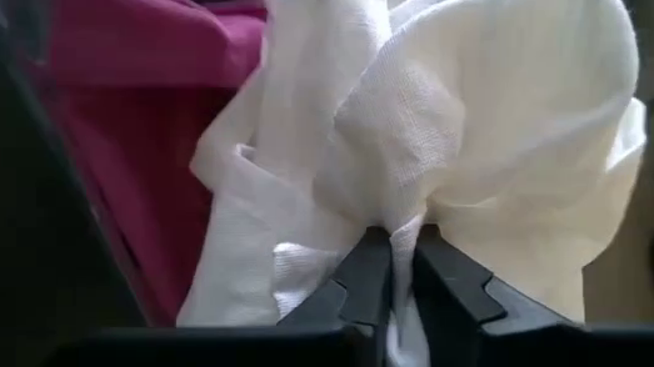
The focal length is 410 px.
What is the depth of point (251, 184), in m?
0.12
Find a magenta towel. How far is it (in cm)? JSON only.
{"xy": [154, 54], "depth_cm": 13.4}
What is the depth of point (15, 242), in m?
0.15
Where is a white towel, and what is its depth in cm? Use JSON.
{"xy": [435, 107], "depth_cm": 9.8}
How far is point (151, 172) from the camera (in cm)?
15.4
